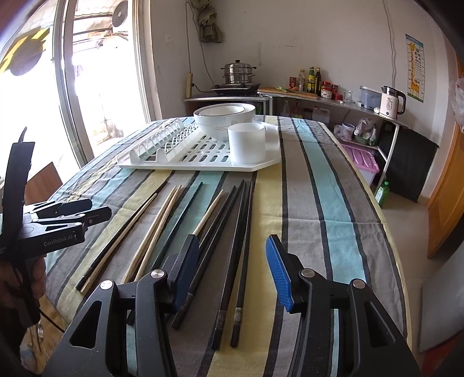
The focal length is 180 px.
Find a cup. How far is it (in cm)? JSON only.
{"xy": [247, 138], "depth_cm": 28.8}
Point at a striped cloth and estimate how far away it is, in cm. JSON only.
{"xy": [313, 199], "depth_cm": 24.9}
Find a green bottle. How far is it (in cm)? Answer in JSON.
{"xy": [382, 192], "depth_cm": 104.3}
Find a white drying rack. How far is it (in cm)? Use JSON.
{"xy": [176, 147], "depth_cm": 38.2}
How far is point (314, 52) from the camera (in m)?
1.064
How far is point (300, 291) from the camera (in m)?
0.069
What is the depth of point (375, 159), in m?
1.184
